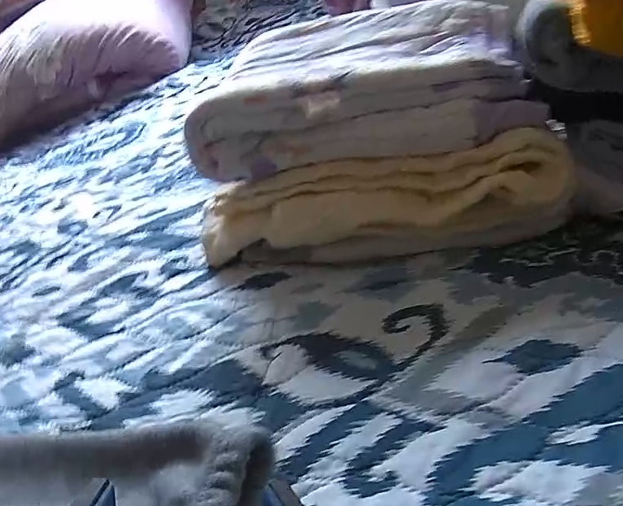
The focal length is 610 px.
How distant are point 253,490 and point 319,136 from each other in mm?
234

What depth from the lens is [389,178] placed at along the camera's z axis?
1.275 ft

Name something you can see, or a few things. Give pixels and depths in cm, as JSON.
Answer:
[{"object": "blue-and-white quilt", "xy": [563, 420], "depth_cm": 25.4}, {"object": "lilac pillow", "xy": [67, 54], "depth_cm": 115.1}]

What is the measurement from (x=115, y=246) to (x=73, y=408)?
216 mm

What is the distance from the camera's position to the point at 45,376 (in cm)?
39.4

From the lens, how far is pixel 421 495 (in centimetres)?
24.0

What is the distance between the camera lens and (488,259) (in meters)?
0.377

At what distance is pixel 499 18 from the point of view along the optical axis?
401 mm

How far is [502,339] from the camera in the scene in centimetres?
31.1

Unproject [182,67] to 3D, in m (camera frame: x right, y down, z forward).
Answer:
(-0.259, -0.402, 1.236)

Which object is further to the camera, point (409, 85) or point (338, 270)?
point (338, 270)

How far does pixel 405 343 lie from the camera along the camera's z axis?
0.329 m

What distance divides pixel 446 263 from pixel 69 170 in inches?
26.88

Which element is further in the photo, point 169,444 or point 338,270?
point 338,270

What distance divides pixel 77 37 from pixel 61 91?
0.124 metres

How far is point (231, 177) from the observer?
0.419 meters

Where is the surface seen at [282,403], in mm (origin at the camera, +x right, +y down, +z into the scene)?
(-14, 79, 313)
